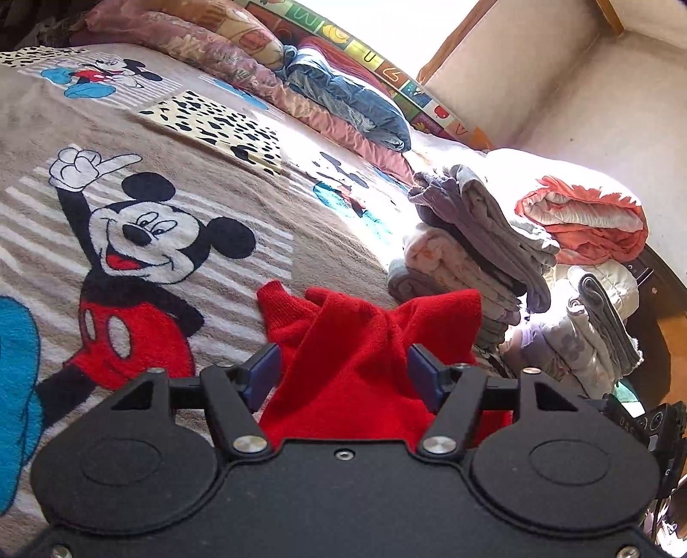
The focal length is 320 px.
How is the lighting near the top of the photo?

Very bright and overexposed

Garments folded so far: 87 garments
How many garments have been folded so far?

87 garments

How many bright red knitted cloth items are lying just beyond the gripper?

Just one

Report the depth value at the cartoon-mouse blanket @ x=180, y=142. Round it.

38 cm.

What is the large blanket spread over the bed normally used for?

It is used to cover a bed and keep a person warm.

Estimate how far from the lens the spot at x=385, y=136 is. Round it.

111 cm.

